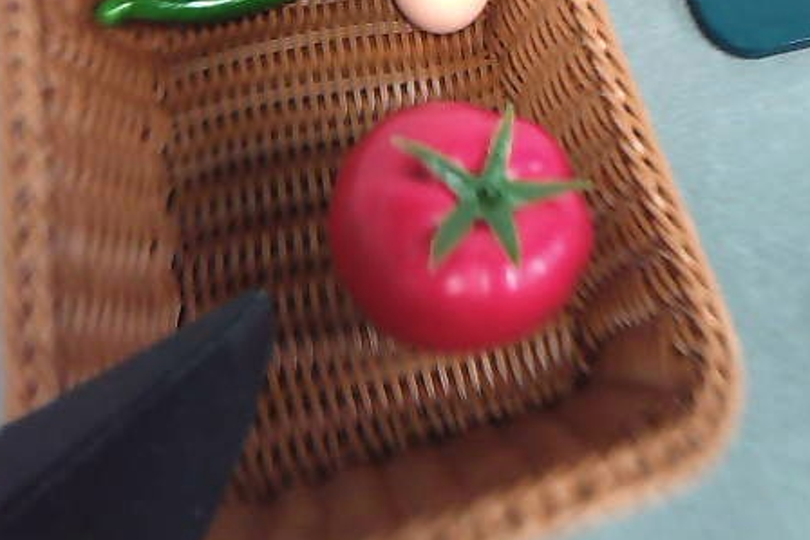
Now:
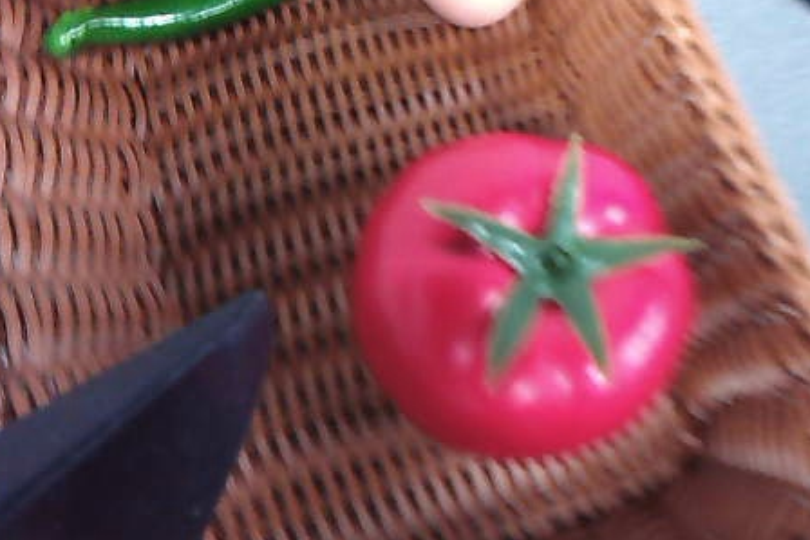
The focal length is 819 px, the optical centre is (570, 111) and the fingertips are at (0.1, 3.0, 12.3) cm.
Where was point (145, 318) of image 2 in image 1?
[153, 240]
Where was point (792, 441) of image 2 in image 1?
[658, 354]
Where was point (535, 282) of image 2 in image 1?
[471, 207]
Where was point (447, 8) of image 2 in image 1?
[419, 16]
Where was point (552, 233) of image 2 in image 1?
[486, 174]
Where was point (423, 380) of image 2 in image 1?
[381, 272]
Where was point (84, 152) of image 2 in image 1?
[116, 103]
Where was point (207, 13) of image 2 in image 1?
[225, 4]
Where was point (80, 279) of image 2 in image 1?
[106, 200]
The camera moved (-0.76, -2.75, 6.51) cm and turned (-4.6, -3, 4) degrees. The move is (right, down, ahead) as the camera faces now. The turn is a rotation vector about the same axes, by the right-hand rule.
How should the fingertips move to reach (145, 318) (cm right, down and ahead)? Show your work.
Same point in image 1: (153, 240)
Lens distortion: small
Corrected for the turn = (153, 240) rotated by (4.6, 3, -4) degrees = (217, 197)
Disparity in y = 197 - 318 = -121 px
Pixels from centre = 197 - 111 = 86 px
Depth = (focal length · move down - pixels from centre · move ahead) / disparity = (819 · (-2.75) - 86 · 6.51) / (-121) = (-2252.25 - 559.86) / (-121) = -2812.11 / (-121) = 23.2 cm
Right of the camera = (x - centre x) · depth / focal length = (145 - 570) · 23.2 / 819 = -12.0 cm
Down from the camera = (y - centre y) · depth / focal length = (318 - 111) · 23.2 / 819 = 5.9 cm
Offset = (right, down, depth) - fingertips = (-12.0, 5.9, 23.2) - (0.1, 3.0, 12.3) = (-12.1, 2.9, 10.9) cm
Between the fingers? no
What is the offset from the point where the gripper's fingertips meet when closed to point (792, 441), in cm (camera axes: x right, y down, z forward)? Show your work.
Same point in image 1: (658, 354)
Lens distortion: small
Corrected for the turn = (658, 354) rotated by (4.6, 3, -4) degrees = (714, 277)
Disparity in y = 277 - 441 = -164 px
Pixels from centre = 277 - 111 = 166 px
Depth = (focal length · move down - pixels from centre · move ahead) / disparity = (819 · (-2.75) - 166 · 6.51) / (-164) = (-2252.25 - 1080.66) / (-164) = -3332.91 / (-164) = 20.3 cm
Right of the camera = (x - centre x) · depth / focal length = (792 - 570) · 20.3 / 819 = 5.5 cm
Down from the camera = (y - centre y) · depth / focal length = (441 - 111) · 20.3 / 819 = 8.2 cm
Offset = (right, down, depth) - fingertips = (5.5, 8.2, 20.3) - (0.1, 3.0, 12.3) = (5.4, 5.2, 8.0) cm
Between the fingers? no
